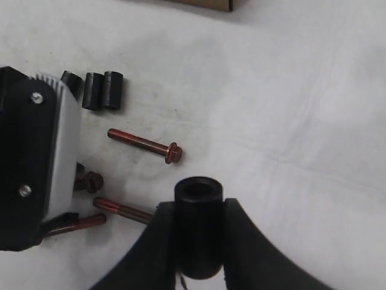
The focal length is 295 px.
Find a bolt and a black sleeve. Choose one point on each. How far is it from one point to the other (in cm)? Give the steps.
Bolt: pixel (145, 146), depth ≈ 27.1 cm
Black sleeve: pixel (198, 232), depth ≈ 10.3 cm
Gap in the image plane ≈ 5.2 cm
Depth gap = 27.1 − 10.3 = 16.8 cm
Distance = √(gap in the image plane² + depth gap²) = √(5.2² + 16.8²) = 17.6 cm
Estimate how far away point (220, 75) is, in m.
0.28
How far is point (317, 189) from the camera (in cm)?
25.5
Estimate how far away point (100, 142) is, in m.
0.29
